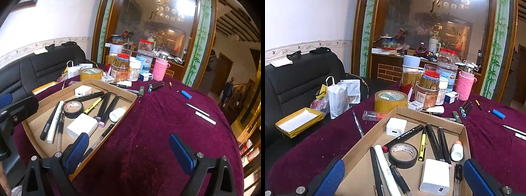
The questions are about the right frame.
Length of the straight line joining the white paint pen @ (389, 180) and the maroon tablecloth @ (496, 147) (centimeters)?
33.8cm
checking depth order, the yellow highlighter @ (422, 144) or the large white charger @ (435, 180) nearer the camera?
the large white charger
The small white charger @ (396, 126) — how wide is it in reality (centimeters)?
4.6cm
